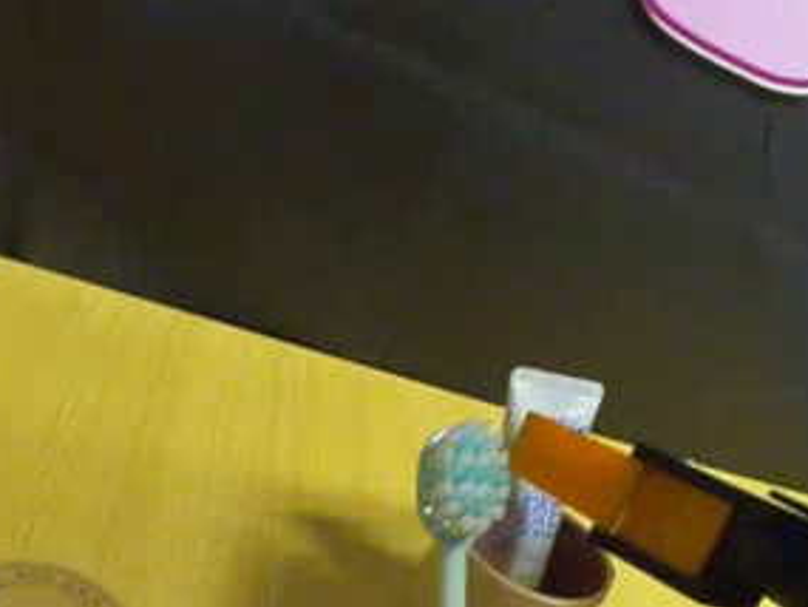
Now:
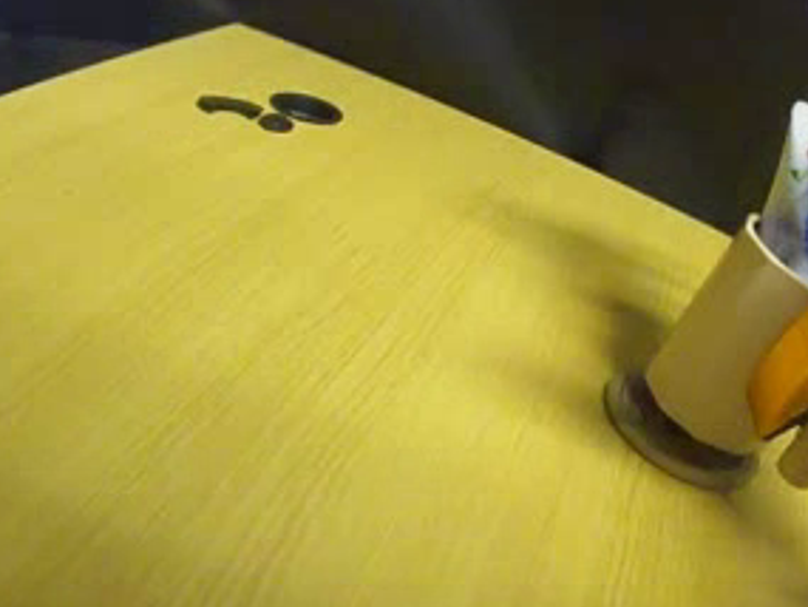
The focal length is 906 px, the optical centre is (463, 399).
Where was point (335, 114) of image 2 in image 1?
out of view
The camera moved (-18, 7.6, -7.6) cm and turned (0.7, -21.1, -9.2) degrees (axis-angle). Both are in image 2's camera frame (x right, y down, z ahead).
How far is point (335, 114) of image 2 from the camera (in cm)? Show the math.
Same point in image 1: out of view, so can't triangulate
Depth ≈ 60.2 cm
